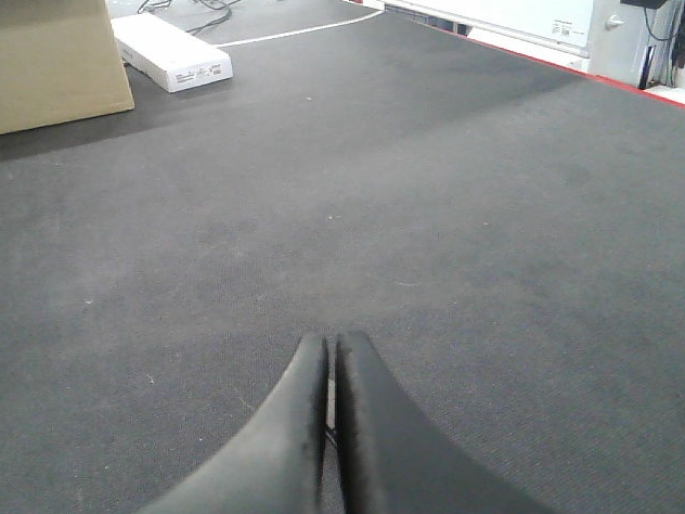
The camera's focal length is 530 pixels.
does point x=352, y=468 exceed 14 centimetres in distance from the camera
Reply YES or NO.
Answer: NO
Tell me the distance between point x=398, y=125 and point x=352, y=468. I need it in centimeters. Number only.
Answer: 81.0
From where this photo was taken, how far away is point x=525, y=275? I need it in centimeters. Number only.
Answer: 53.3
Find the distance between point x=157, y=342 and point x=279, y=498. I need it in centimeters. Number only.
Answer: 45.6
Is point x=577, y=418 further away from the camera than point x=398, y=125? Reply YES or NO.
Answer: NO
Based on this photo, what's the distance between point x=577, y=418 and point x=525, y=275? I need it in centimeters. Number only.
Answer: 16.3
